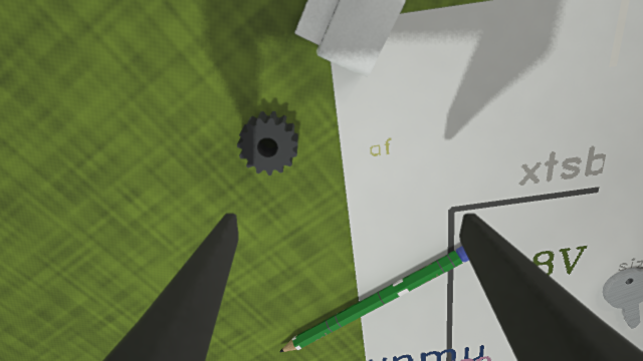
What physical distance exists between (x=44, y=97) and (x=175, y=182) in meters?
0.06

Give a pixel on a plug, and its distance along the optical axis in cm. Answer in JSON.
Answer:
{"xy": [350, 30], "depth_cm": 12.7}

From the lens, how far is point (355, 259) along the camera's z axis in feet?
0.59

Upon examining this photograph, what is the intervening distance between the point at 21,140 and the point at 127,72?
55mm

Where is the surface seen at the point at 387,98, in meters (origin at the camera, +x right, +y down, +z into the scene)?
(0.027, -0.033, 0.148)

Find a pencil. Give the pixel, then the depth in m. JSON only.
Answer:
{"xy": [378, 299], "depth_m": 0.183}

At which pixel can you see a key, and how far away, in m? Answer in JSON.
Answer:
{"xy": [626, 294], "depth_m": 0.192}

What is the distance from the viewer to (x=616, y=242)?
18.2 cm

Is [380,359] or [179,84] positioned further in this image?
[380,359]

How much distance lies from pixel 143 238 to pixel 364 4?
139mm

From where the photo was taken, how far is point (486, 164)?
6.37 inches

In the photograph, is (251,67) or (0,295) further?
(0,295)

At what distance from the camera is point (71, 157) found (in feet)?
0.50

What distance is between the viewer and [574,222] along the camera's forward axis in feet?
0.58

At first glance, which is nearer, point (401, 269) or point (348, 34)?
point (348, 34)

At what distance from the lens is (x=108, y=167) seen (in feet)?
0.51

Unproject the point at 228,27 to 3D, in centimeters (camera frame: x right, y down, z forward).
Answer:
(-3.4, -5.7, 13.5)

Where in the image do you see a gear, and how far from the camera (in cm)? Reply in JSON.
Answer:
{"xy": [263, 152], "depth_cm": 14.7}

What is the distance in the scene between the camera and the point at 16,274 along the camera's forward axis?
176 millimetres

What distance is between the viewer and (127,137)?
150 millimetres

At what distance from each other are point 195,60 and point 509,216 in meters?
0.15
